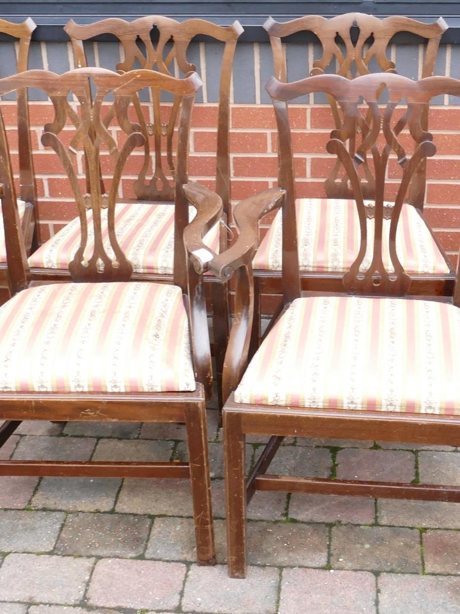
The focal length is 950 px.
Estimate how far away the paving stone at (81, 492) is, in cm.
254.5
